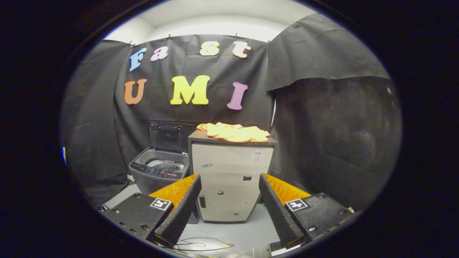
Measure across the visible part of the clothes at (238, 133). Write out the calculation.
True size ≈ 36.1 cm
Opposite edges: (196, 129), (268, 137)
Size in pixels = √((268 − 196)² + (137 − 129)²) = 72 px
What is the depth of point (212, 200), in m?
0.52
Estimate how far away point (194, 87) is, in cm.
95.9
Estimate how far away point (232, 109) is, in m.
1.07
